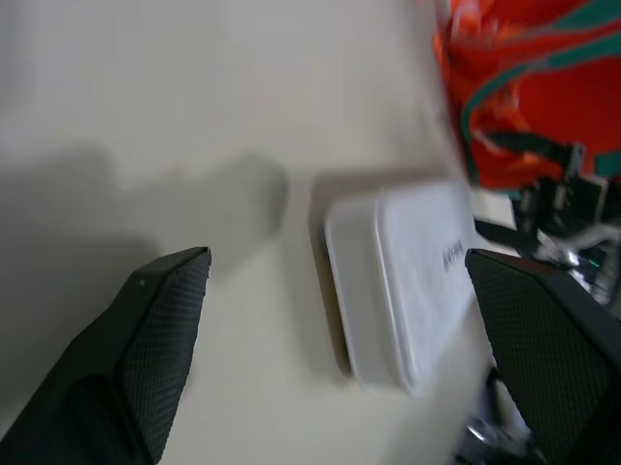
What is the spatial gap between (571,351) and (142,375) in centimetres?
7.1

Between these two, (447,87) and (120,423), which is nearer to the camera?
(120,423)

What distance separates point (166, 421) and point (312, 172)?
4.42 inches

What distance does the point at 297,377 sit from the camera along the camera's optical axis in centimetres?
14.2

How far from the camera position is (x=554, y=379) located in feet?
0.21

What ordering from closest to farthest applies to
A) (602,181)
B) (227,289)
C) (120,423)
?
1. (120,423)
2. (227,289)
3. (602,181)

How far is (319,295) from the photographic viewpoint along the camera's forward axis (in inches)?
6.20

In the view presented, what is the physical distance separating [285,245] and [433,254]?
3.16 inches

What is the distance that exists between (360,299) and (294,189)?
0.167 feet

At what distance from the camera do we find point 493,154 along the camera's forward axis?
0.36m

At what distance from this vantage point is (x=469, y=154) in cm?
36.7

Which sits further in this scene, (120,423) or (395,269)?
(395,269)

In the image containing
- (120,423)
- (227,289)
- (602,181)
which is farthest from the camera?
(602,181)

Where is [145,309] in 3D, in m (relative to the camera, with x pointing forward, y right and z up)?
(0.066, -0.029, -0.013)

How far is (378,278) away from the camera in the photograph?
146 mm

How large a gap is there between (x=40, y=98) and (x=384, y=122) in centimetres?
18.1

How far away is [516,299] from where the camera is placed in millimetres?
77

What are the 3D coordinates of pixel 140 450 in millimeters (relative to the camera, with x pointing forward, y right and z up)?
(63, -28, -36)

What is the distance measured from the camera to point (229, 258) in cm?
12.0

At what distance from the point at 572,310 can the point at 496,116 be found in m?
0.34

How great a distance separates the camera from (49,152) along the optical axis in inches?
3.22

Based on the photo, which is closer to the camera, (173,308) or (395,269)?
(173,308)

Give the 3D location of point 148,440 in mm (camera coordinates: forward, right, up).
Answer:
(64, -27, -35)
